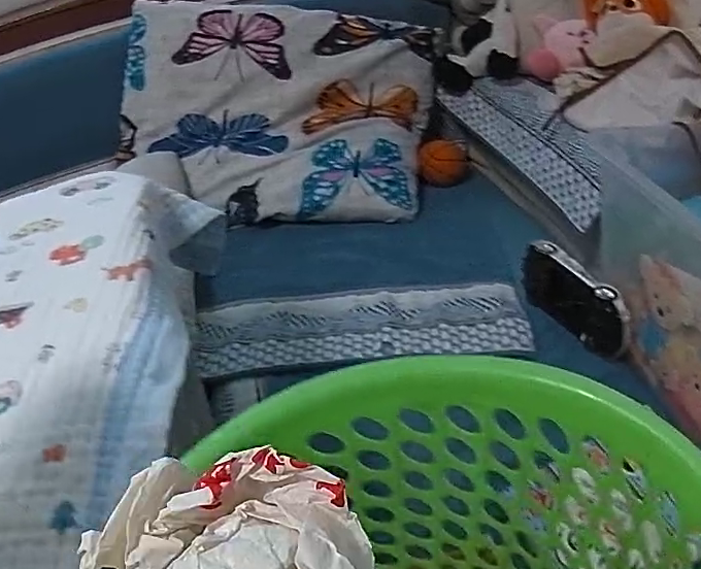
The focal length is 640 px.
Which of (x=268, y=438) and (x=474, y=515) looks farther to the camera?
(x=474, y=515)

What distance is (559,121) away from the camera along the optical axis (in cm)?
93.7

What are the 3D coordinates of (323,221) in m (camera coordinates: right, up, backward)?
(-0.045, 0.109, -1.089)

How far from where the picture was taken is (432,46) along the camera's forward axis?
1.221 meters

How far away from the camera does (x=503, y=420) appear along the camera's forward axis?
0.302 metres

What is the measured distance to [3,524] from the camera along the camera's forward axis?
0.236 meters

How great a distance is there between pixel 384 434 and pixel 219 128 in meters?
0.931

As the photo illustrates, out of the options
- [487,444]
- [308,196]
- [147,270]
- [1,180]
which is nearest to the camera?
[487,444]

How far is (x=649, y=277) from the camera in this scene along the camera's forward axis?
656 millimetres

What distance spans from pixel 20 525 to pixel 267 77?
102.6 centimetres

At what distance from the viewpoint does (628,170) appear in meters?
0.621

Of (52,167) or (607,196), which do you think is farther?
(52,167)

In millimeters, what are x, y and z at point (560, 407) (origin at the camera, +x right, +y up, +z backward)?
(100, -53, -286)

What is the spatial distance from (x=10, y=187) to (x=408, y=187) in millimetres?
815

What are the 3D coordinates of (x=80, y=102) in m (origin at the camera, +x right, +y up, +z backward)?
(-0.525, 0.395, -1.187)

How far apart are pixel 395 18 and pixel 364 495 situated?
3.826 ft

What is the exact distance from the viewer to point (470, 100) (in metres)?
1.189

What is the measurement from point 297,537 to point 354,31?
1201mm

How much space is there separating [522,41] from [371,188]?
400 mm

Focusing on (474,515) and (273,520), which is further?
(474,515)

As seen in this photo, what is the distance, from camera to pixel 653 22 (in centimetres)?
85.8

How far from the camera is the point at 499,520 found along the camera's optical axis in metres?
0.329

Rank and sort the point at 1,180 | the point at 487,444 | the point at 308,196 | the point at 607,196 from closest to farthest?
the point at 487,444
the point at 607,196
the point at 308,196
the point at 1,180
